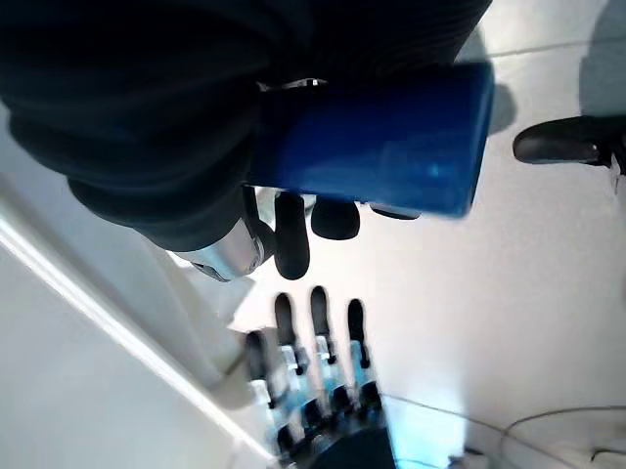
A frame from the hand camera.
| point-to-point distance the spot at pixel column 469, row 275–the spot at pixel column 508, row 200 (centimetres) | 21.8 |
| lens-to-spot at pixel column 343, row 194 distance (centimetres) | 8.8 |
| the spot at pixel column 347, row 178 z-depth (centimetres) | 8.3 |
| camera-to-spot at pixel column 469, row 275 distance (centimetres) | 77.2 |
